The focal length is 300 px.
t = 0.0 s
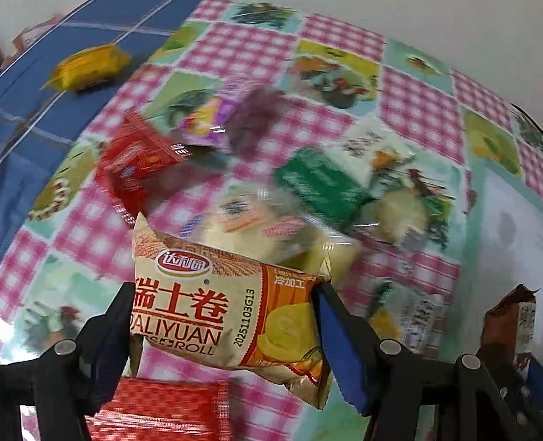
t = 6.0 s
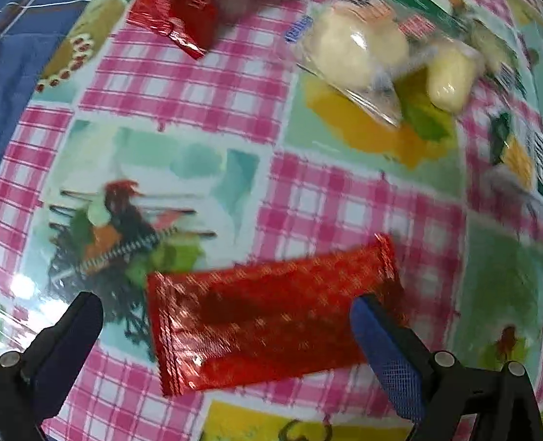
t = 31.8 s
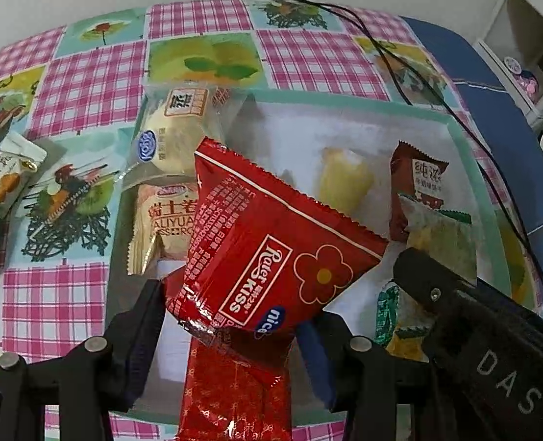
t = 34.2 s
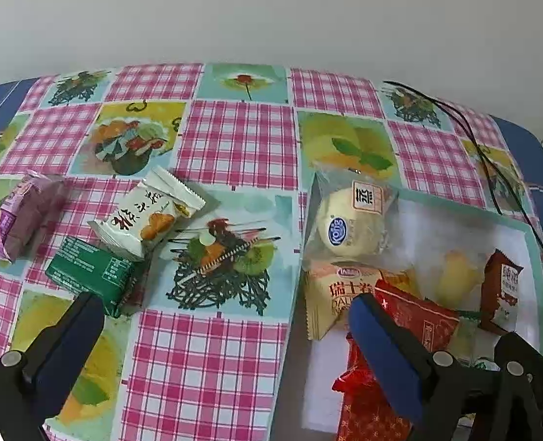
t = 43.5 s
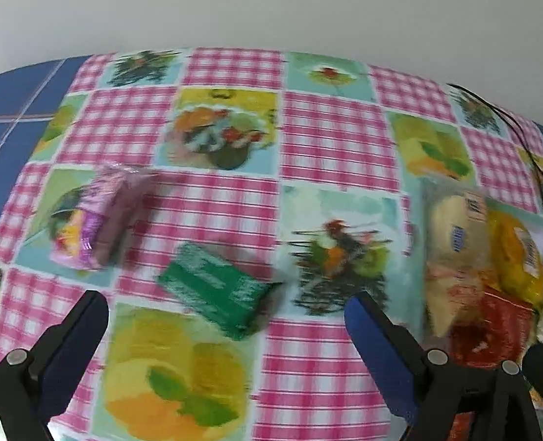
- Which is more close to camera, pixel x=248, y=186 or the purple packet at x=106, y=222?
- the purple packet at x=106, y=222
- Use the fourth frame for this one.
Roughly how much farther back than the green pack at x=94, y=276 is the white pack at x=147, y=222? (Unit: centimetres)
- 3.6 centimeters
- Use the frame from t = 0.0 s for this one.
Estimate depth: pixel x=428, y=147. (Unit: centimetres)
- 30.8 centimeters
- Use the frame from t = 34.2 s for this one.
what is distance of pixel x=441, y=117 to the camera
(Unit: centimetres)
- 38.2 centimeters
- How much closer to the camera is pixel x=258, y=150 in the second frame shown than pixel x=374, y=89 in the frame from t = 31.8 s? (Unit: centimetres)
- 13.4 centimeters
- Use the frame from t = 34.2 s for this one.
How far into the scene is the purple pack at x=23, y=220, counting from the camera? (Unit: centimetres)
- 20.8 centimeters
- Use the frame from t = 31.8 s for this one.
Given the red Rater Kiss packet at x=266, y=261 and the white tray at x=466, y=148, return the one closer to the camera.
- the red Rater Kiss packet
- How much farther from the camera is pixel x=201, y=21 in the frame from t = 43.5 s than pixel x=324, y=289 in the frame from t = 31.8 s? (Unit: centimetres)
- 25.0 centimeters
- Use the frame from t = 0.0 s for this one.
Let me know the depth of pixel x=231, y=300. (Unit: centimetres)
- 9.2 centimeters
